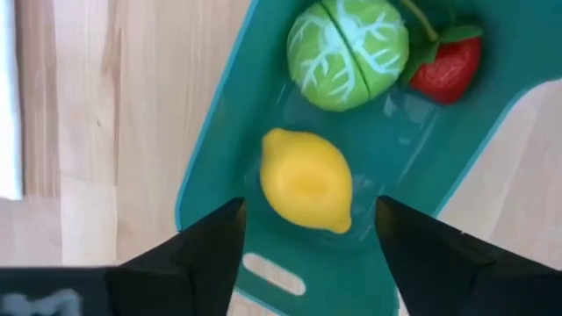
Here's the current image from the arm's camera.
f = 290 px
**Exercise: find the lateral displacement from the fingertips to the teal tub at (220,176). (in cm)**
left by 4.2

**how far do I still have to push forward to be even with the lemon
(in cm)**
1.4

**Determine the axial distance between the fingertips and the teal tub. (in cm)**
3.6

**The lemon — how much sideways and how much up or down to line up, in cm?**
left by 0.0, up by 0.3

